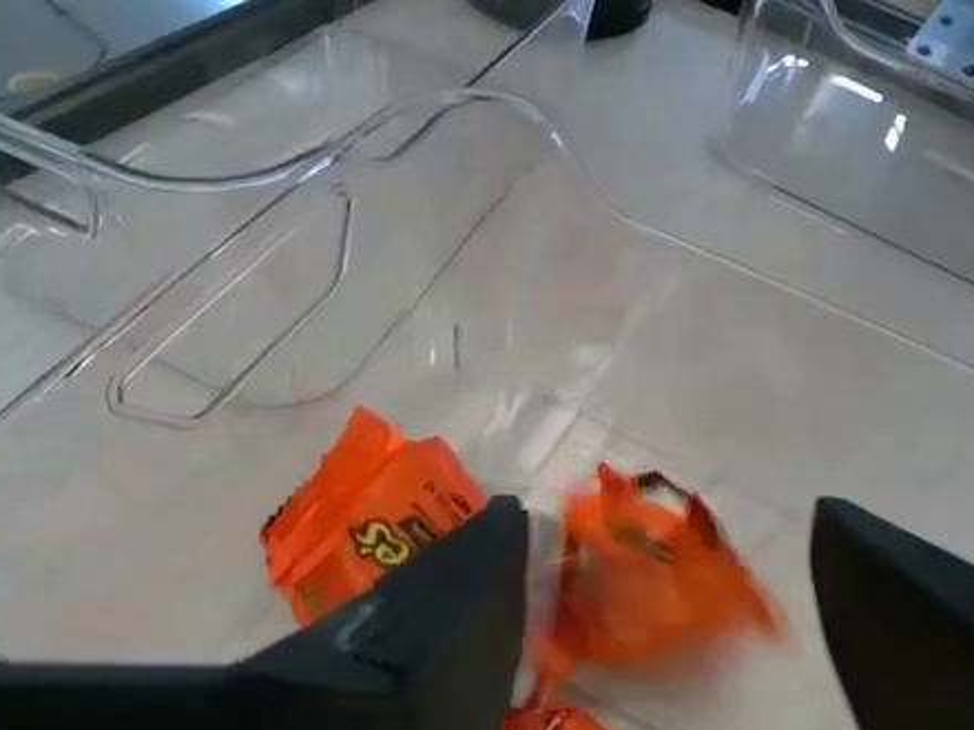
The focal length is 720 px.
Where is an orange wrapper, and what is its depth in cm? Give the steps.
Location: (390, 494)
Edges: (269, 564), (443, 442)
Size in pixels = √((443 − 269)² + (564 − 442)²) = 213 px
Physical size ≈ 5.4 cm
Depth = focal length × physical size / size in pixels = 720 × 5.4 / 213 = 18.3 cm
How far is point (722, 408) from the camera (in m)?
0.283
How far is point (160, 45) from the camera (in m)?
0.343
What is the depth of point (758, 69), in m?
0.440
